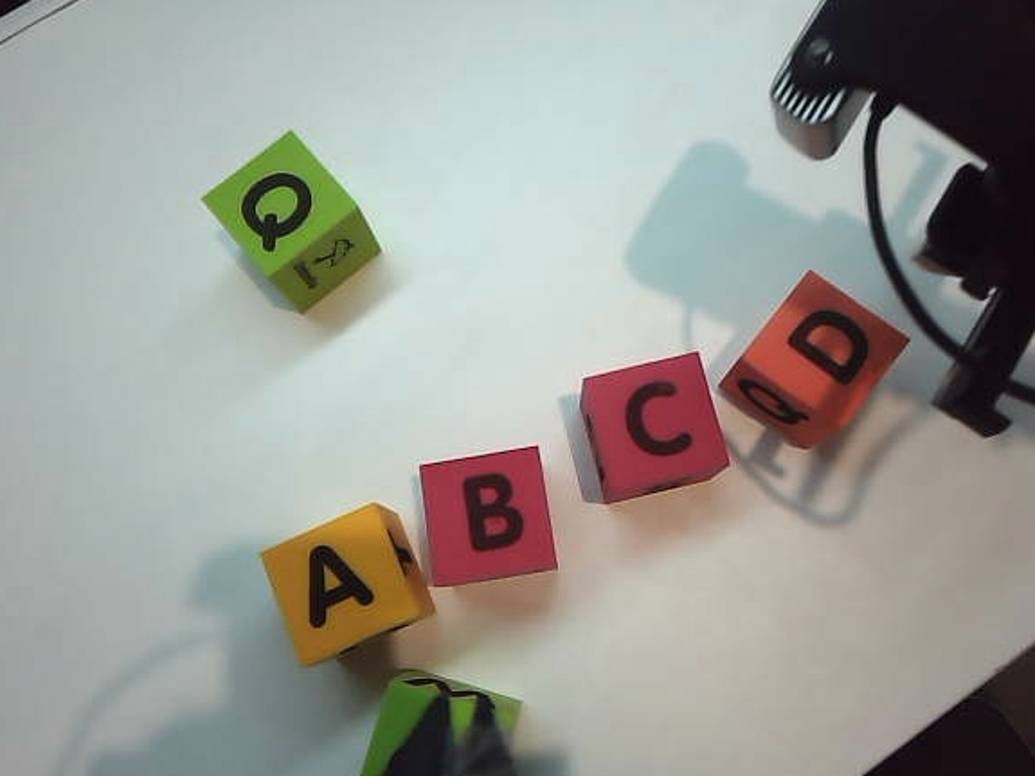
Question: Held up as a printed transparency and seen from its reverse side, which side of the block near [297, 224] would the cube near [821, 353] be on, right or left?
Answer: Left

Question: Counting pixel columns from the left edge, does the block near [297, 224] sit in a lower-numbered column than the cube near [821, 353]?
Answer: Yes

